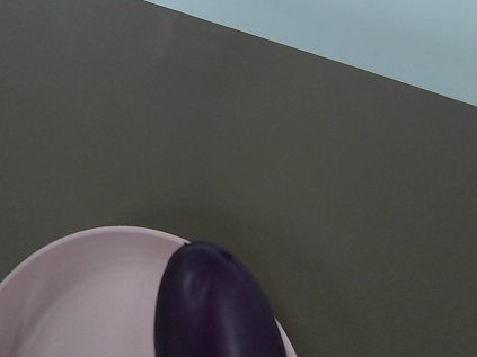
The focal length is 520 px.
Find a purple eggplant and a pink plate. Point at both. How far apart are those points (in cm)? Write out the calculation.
Purple eggplant: pixel (217, 337), depth ≈ 17.5 cm
Pink plate: pixel (67, 321), depth ≈ 31.3 cm
Offset in the image plane ≈ 9.5 cm
Depth offset = 31.3 - 17.5 = 13.8 cm
Straight-line distance = √(offset in the image plane² + depth offset²) = √(9.5² + 13.8²) = 16.8 cm
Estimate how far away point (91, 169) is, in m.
0.337
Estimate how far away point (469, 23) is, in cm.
38.6
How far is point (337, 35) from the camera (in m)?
0.412
